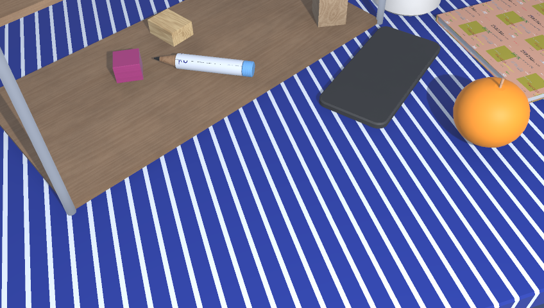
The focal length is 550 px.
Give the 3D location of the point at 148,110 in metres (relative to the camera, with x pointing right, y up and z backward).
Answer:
(-0.129, 0.046, -0.575)

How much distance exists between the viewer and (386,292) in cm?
43.5

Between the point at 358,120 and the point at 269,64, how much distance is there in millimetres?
128

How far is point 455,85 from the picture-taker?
60.1cm

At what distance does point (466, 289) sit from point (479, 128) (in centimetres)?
15.2

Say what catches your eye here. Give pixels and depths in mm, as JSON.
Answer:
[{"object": "block", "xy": [127, 65], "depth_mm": 591}, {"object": "marker", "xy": [210, 64], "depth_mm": 602}, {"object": "phone", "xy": [380, 77], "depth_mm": 600}]

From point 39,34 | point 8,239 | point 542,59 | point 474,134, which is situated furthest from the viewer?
point 39,34

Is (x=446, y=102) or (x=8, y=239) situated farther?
(x=446, y=102)

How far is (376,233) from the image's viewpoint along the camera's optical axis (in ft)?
1.549

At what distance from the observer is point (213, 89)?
0.595 m

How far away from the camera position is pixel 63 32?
68.1 centimetres

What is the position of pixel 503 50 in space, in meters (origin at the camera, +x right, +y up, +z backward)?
(0.263, 0.118, -0.625)

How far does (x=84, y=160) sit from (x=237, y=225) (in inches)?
6.58

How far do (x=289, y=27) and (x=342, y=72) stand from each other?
108 millimetres

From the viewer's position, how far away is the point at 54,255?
463 millimetres

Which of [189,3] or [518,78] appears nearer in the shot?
[518,78]

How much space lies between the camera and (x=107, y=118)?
1.862 feet

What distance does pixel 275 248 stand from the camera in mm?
464
